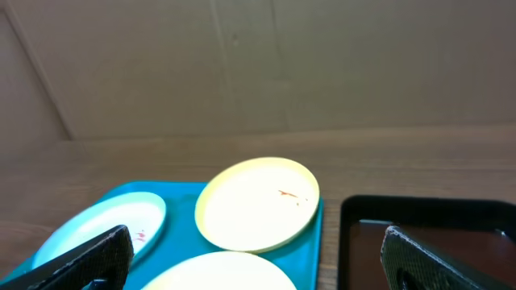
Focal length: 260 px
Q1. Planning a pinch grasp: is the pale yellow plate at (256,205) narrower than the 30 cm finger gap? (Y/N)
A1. Y

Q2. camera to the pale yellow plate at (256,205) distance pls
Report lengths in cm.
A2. 39.7 cm or so.

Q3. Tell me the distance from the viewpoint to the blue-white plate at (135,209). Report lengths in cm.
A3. The depth is 45.5 cm.

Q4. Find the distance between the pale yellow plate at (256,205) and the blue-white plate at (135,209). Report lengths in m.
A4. Estimated: 0.221 m.

